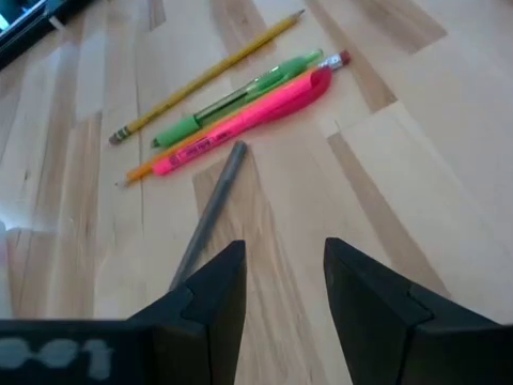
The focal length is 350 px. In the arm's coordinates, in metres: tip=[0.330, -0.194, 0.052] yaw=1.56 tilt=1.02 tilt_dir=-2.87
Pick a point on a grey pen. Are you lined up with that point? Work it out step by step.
Grey pen: at (206, 214)
Where the gripper would land if lowered straight down: (335, 307)
Gap right in the picture ≈ -0.070 m
Gap up in the picture ≈ 0.064 m
Picture right, in the arm's axes = (cos(yaw), sin(yaw)) = (cos(1.56), sin(1.56)) = (0.011, 1.000)
Picture up, in the arm's axes = (-sin(yaw), cos(yaw)) = (-1.000, 0.011)
Move = gap right × picture right + gap up × picture up = -0.070 × (0.011, 1.000) + 0.064 × (-1.000, 0.011) = (-0.065, -0.069) m
Target = tip + move = (0.330, -0.194) + (-0.065, -0.069) = (0.265, -0.263) m
Distance to move = √((-0.065)² + (-0.069)²) = 0.095 m
Lined up (within 0.02 m)? 0.095 ≥ 0.02, so no
